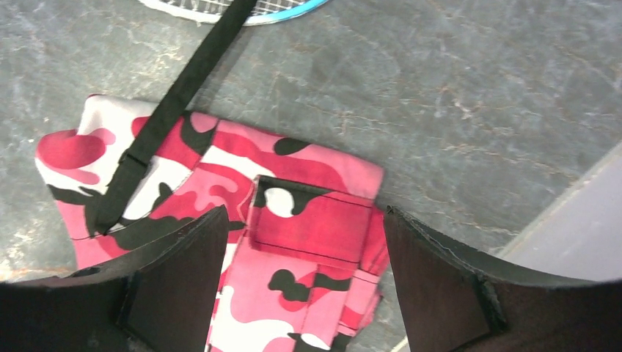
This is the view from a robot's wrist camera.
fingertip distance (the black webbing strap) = 169 millimetres.
